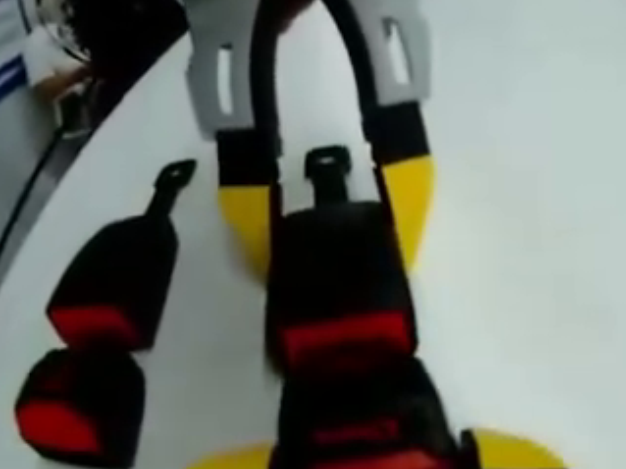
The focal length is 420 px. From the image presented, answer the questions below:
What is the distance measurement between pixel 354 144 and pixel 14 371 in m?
0.247

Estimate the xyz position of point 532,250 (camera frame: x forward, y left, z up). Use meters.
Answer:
(0.173, -0.101, -0.006)

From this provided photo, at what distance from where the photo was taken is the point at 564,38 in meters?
0.420

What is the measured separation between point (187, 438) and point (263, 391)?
3.5 centimetres

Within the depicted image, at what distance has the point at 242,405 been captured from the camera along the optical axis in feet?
0.469

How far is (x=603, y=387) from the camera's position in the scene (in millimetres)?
117

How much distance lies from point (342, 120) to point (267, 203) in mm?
154

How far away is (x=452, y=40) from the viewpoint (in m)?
0.429

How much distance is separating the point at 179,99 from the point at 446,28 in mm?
340

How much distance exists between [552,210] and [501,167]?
0.152 ft

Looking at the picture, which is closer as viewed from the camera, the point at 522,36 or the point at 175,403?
the point at 175,403

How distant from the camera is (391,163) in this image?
0.519ft

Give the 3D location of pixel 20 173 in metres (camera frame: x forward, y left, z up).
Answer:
(0.291, 0.253, 0.055)

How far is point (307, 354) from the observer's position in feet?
0.414

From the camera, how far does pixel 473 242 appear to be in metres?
0.183

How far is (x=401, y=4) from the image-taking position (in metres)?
0.137

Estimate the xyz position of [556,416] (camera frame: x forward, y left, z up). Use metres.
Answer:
(0.114, -0.082, -0.062)

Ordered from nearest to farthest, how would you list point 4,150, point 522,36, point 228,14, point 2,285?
point 228,14
point 2,285
point 4,150
point 522,36

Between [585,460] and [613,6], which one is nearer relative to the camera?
[585,460]

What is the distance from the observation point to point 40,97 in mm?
1499

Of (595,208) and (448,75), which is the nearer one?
(595,208)

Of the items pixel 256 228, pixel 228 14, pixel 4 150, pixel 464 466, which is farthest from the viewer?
pixel 4 150

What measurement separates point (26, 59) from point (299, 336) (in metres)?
1.971
